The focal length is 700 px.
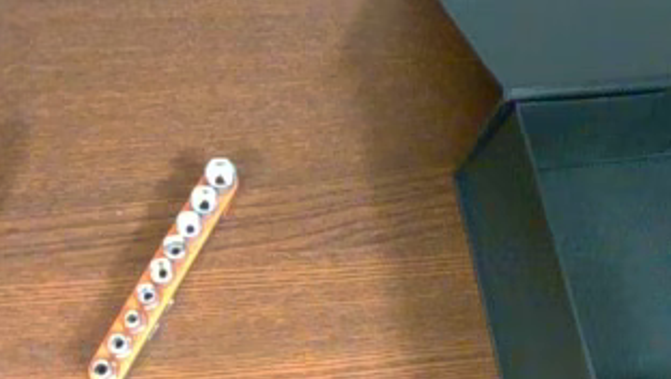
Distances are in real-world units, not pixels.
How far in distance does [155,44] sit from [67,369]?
181mm

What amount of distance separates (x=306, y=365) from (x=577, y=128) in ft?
0.573

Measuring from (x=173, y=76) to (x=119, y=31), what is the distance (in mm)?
43

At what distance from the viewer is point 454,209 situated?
375 millimetres

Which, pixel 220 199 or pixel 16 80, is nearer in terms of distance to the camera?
pixel 220 199

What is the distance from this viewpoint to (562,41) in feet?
1.130

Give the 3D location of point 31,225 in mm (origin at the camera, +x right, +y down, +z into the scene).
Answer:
(-150, 17, 339)

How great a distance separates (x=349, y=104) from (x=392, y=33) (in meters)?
0.056

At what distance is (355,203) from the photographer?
1.206 feet

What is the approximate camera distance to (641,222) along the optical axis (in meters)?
0.387

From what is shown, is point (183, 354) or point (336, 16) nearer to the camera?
point (183, 354)

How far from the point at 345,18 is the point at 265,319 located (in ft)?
0.606

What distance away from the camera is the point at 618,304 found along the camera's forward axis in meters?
0.366

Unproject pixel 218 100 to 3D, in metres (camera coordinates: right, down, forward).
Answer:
(-0.064, -0.049, 0.380)

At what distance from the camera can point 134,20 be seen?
0.393 meters

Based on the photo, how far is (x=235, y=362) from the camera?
0.328 meters

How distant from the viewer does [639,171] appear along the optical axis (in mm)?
398

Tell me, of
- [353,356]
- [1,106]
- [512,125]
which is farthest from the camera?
[1,106]

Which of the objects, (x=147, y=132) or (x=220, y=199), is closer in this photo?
(x=220, y=199)

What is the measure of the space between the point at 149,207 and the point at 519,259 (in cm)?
18.1

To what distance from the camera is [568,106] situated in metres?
0.325

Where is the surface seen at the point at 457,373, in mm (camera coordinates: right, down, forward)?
(58, 89, 341)

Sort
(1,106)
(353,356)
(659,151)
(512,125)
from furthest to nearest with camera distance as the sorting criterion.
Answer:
(659,151), (1,106), (353,356), (512,125)
